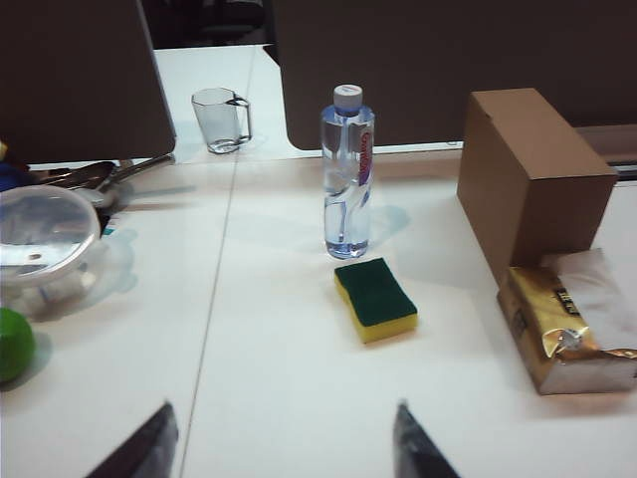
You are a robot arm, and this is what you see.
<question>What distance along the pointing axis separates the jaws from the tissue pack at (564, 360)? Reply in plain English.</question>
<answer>Measured along the approach axis, the fingertips are short of the tissue pack at (564, 360) by 26.4cm.</answer>
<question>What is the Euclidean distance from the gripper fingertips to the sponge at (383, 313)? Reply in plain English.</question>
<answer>From the end effector fingertips to the sponge at (383, 313) it is 43.7cm.</answer>
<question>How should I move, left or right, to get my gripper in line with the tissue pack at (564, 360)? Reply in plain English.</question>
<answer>Compared with the jaws, the tissue pack at (564, 360) is off to the right.</answer>
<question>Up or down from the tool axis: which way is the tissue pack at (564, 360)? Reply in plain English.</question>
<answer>To aim directly at the tissue pack at (564, 360), the end effector must shift, in its own frame, down.</answer>
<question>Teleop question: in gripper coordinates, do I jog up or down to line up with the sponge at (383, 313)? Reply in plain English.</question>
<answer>In the tool frame, the vertical direction toward the sponge at (383, 313) is down.</answer>
